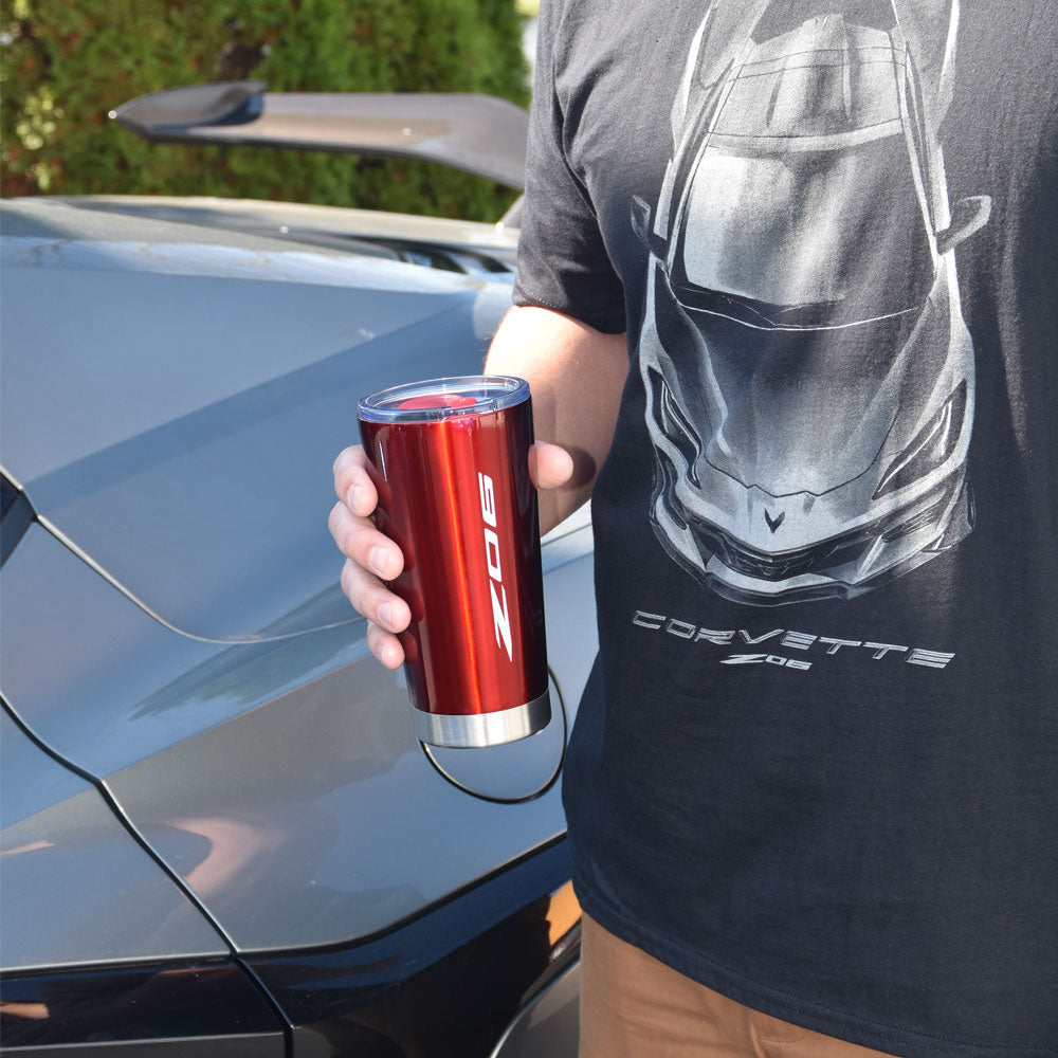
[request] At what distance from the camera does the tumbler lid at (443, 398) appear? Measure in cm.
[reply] 92.6
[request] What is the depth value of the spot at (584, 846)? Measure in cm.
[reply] 97.7
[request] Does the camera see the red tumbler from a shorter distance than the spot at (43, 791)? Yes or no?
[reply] yes
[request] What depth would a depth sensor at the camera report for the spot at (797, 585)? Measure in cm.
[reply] 87.2
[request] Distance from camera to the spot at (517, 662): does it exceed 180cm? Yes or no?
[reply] no
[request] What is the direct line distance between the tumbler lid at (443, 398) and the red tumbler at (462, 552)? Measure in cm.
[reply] 7.6
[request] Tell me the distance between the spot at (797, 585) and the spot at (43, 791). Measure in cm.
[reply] 44.7
